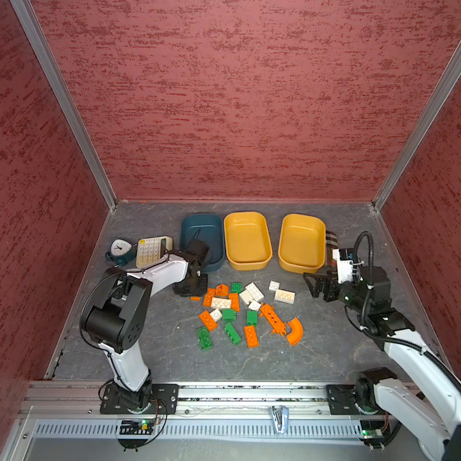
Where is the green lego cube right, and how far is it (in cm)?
(251, 317), 87.9 cm
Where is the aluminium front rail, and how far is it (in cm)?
(55, 398), 76.0 cm
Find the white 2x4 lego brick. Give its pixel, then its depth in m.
(251, 292), 0.948 m
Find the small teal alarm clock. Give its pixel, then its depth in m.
(121, 252), 1.019 m
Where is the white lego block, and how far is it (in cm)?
(245, 294), 94.4 cm
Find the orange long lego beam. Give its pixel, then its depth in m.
(267, 312), 0.904 m
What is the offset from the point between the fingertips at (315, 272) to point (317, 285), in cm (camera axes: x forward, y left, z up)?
-9.9, 2.4, -1.9
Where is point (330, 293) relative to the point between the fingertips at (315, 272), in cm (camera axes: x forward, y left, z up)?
-9.7, -1.2, -4.1
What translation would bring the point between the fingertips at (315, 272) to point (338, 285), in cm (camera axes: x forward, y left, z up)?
-10.1, -3.0, -1.9
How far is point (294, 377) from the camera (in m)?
0.794
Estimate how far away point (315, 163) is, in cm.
112.1
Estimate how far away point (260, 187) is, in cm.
122.4
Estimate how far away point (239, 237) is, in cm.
110.7
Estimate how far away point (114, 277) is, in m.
0.512
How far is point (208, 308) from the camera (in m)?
0.920
